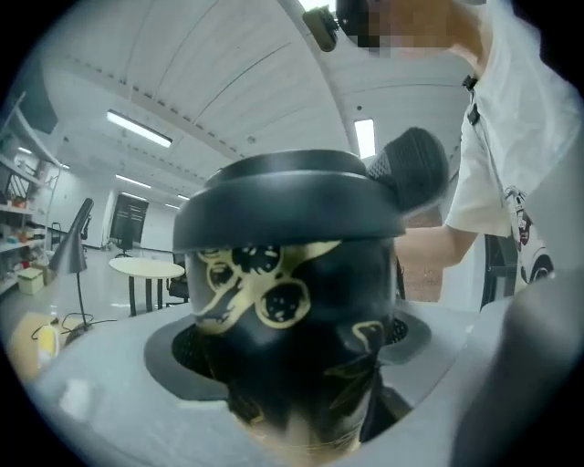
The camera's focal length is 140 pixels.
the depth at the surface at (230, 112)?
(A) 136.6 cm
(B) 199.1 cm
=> (A)
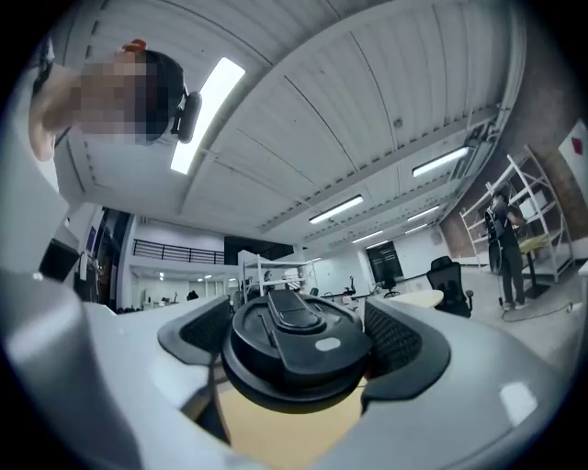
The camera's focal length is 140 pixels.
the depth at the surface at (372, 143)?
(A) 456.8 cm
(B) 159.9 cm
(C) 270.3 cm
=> (B)
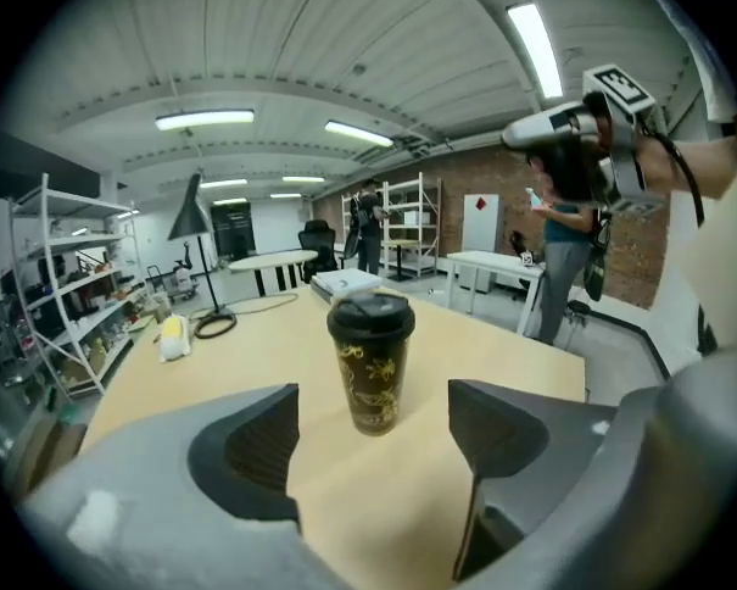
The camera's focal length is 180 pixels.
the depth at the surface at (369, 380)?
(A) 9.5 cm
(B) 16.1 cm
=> (B)
